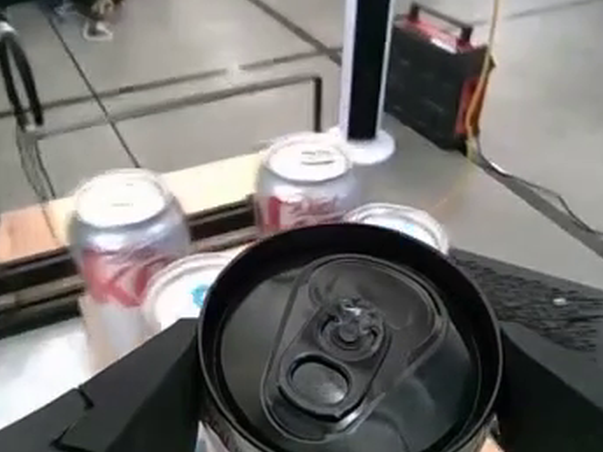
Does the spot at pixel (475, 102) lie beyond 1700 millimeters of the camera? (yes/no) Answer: yes
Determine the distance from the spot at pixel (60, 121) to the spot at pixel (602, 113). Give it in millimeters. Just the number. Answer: 2615
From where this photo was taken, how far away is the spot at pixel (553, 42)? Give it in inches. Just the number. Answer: 139.6
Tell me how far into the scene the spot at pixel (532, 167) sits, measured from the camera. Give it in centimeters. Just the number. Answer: 241.0
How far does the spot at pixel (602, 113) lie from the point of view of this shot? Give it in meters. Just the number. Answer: 2.817
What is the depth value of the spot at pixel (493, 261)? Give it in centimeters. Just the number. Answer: 96.7
